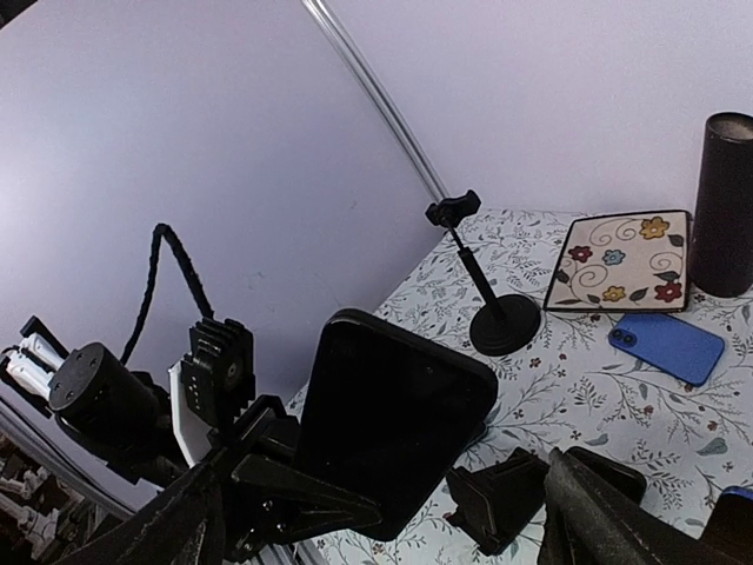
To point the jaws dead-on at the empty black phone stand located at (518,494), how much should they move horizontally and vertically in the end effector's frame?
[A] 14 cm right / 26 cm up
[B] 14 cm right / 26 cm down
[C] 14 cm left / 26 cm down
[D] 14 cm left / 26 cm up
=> B
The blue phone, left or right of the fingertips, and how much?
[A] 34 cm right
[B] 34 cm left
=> A
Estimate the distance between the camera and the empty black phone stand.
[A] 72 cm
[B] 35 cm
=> B
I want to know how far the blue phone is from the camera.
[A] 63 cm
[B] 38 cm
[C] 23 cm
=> B
